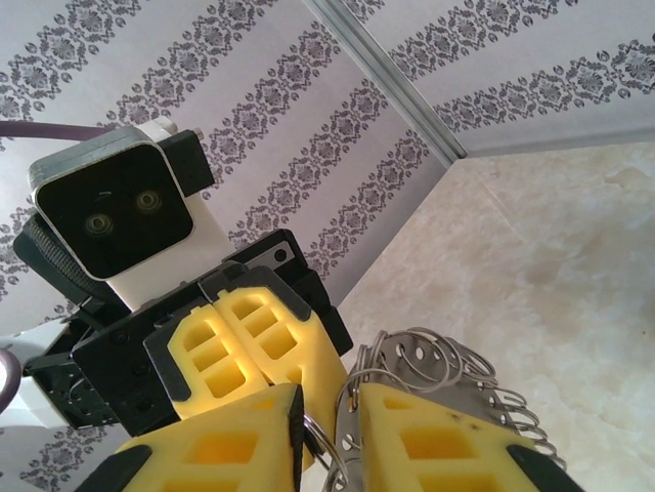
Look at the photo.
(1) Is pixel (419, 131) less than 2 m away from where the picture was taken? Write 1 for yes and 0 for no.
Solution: 1
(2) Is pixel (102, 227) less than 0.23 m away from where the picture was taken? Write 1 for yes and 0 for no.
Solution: 1
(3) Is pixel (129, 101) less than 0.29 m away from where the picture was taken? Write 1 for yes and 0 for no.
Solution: 0
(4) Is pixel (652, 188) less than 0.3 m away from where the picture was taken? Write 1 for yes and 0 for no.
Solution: 0
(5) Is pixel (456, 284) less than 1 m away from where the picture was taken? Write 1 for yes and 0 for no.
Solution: 1
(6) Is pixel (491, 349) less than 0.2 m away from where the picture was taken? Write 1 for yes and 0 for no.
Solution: 0
